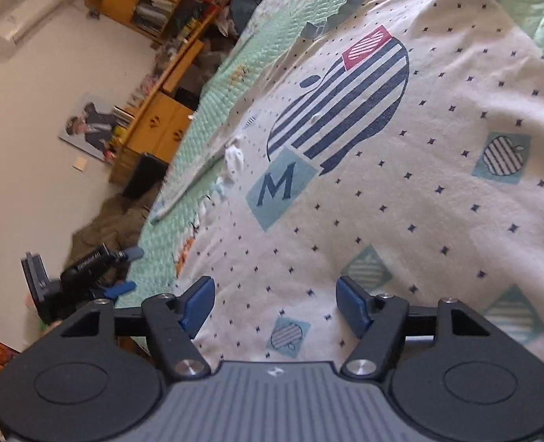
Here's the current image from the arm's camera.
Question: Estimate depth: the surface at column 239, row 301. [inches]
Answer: 9.3 inches

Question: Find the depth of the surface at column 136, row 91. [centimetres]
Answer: 199.4 centimetres

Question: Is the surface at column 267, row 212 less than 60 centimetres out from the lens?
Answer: Yes

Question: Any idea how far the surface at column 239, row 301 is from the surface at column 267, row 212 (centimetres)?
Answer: 8.3 centimetres

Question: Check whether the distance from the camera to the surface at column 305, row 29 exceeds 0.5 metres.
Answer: No

